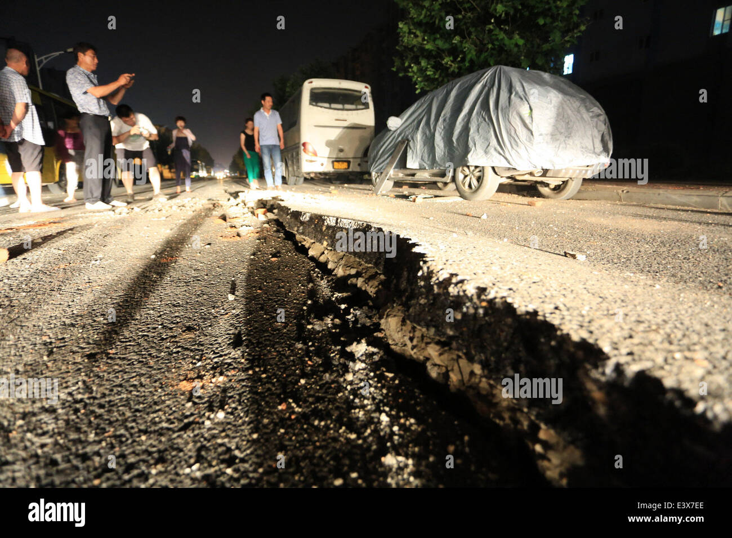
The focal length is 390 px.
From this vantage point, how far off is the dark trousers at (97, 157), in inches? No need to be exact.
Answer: 176 inches
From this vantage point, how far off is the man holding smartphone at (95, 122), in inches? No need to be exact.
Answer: 174 inches
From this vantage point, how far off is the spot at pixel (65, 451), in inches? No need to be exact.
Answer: 61 inches
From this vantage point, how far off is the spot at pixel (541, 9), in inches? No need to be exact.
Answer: 249 inches
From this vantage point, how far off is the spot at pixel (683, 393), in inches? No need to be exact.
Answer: 56 inches
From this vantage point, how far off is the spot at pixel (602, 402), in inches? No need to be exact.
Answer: 58 inches
